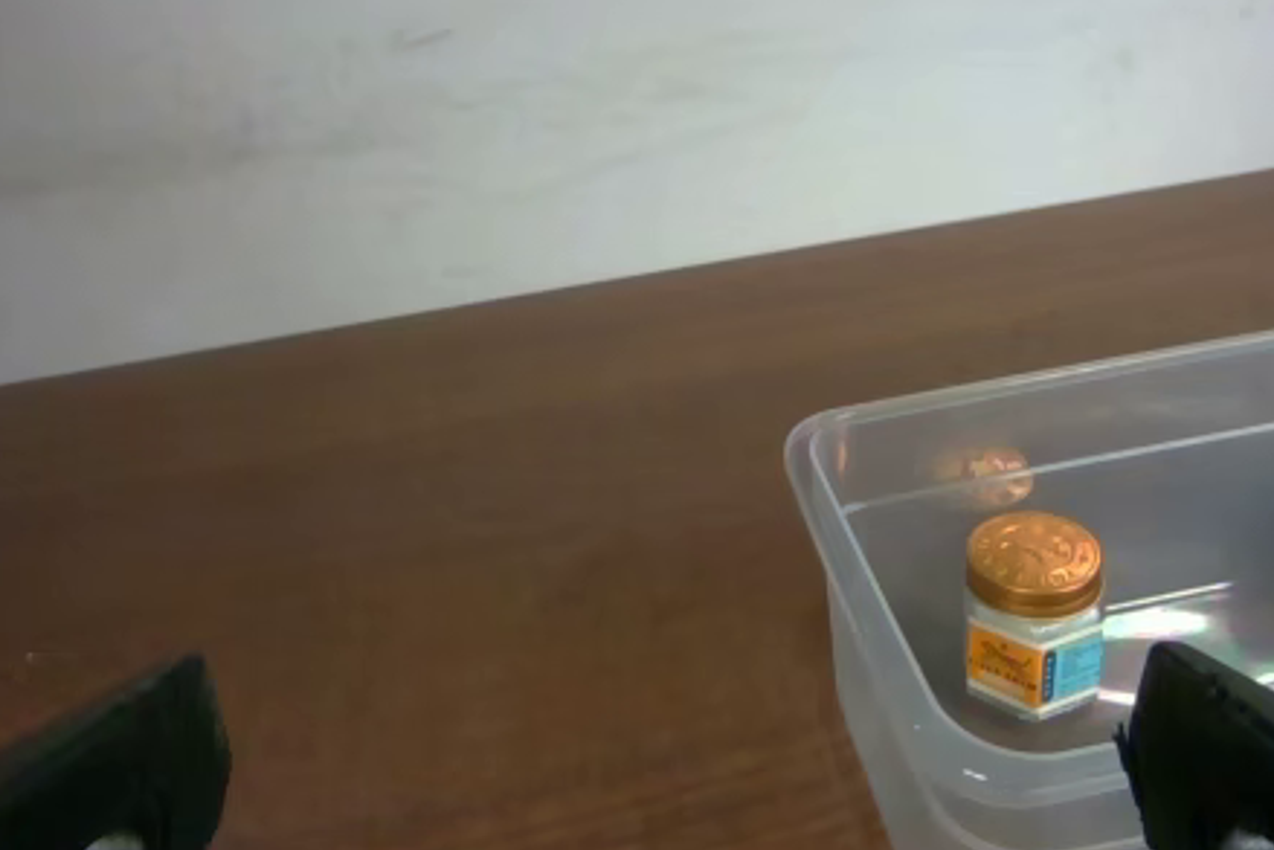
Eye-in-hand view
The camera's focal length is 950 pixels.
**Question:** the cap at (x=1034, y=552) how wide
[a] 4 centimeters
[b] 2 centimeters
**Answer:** [a]

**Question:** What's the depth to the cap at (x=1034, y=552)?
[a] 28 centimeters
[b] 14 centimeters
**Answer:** [a]

